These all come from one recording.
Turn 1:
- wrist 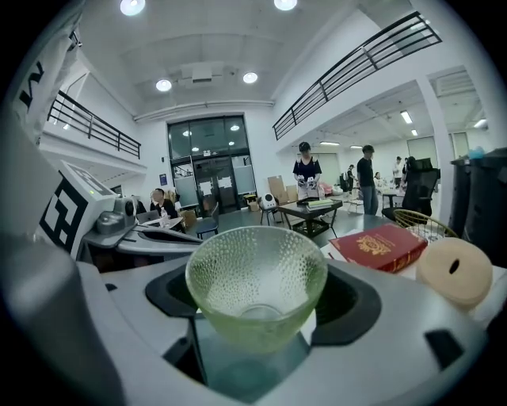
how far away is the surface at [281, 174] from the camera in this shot 5.56 m
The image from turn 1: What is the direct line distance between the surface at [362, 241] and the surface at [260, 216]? 3.58 m
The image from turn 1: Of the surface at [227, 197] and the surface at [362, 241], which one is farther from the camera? The surface at [227, 197]
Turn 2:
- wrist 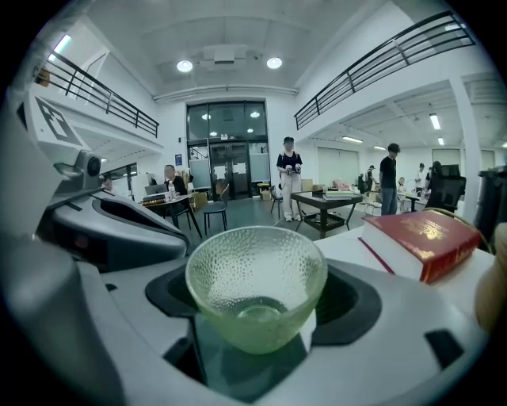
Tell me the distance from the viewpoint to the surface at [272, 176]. 5.10 m
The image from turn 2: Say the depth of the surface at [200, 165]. 4.82 m
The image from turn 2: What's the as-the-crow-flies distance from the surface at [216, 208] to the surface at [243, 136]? 4.06 m
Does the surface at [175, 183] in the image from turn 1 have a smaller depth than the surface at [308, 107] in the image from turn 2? No
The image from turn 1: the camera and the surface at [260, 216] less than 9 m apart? Yes
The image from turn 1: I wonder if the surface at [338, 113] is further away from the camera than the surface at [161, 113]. No
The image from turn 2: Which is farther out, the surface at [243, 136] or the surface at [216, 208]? The surface at [243, 136]
